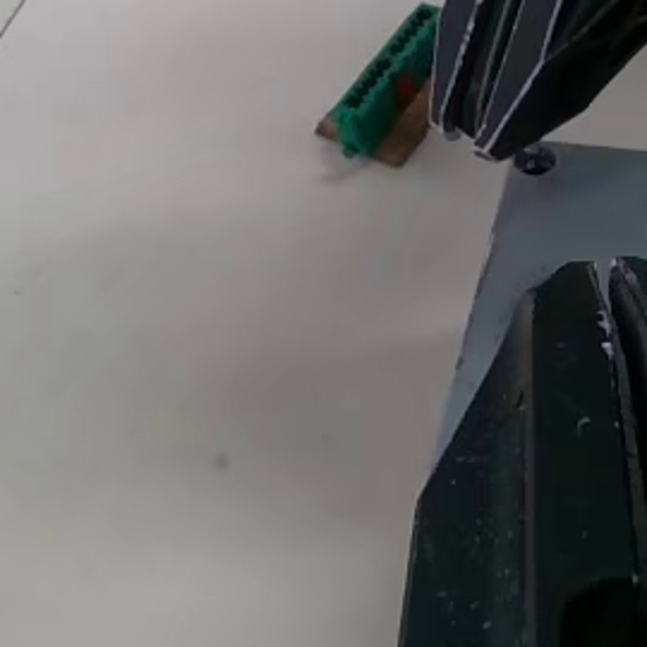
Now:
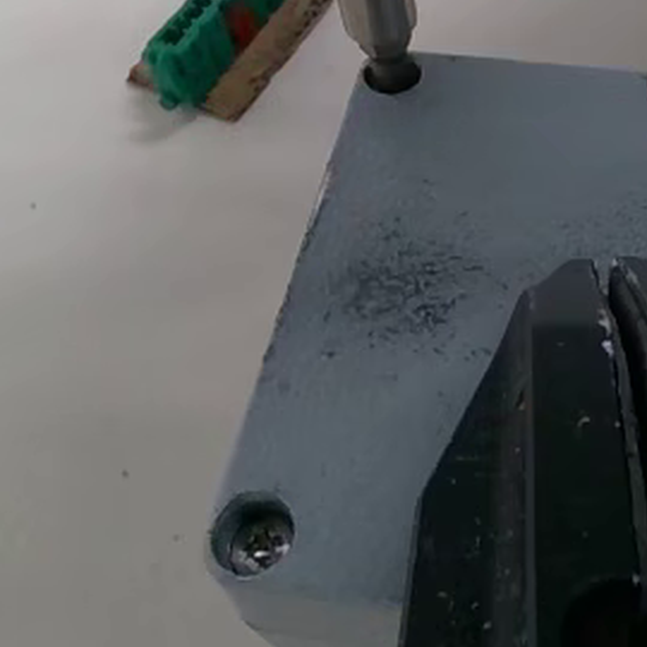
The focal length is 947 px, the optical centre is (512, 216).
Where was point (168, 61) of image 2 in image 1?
[352, 121]
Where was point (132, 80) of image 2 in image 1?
[319, 132]
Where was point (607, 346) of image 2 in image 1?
on the gripper
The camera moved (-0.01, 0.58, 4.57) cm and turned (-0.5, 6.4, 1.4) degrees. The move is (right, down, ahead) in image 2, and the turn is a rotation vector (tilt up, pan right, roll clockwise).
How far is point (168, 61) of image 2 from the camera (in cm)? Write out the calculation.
In image 1: (352, 121)
Lens distortion: small
With the camera's turn undone = (352, 121) rotated by (0.5, -6.4, -1.4) degrees = (238, 115)
Parallax in x = 238 - 168 = 70 px
Pixels from centre = 238 - 512 = -274 px
Depth = (focal length · move right - pixels from centre · move ahead) / parallax = (947 · (-0.01) - (-274) · 4.57) / 70 = (-9.47 - (-1252.18)) / 70 = 1242.71 / 70 = 17.8 cm
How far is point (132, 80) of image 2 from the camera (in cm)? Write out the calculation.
In image 1: (319, 132)
Lens distortion: small
With the camera's turn undone = (319, 132) rotated by (0.5, -6.4, -1.4) degrees = (203, 127)
Parallax in x = 203 - 132 = 71 px
Pixels from centre = 203 - 512 = -309 px
Depth = (focal length · move right - pixels from centre · move ahead) / parallax = (947 · (-0.01) - (-309) · 4.57) / 71 = (-9.47 - (-1412.13)) / 71 = 1402.66 / 71 = 19.8 cm
